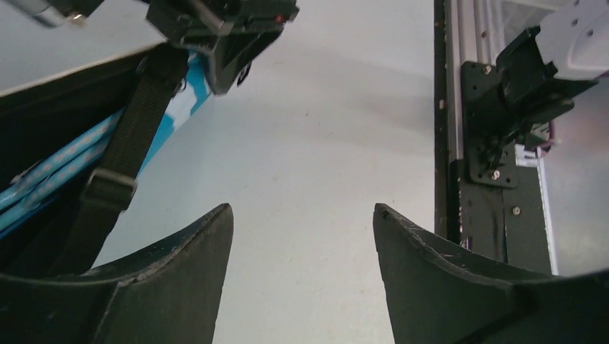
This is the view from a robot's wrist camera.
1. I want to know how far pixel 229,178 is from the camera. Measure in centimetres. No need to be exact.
Depth: 38 cm.
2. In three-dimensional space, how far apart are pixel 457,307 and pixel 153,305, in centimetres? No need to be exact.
Straight line: 7 cm.
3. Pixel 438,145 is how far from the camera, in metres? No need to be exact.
0.44 m or so.
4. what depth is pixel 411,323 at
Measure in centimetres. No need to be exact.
That's 10 cm.
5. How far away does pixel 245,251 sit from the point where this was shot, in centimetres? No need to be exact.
Around 36 cm.
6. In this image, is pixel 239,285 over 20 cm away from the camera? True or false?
True.
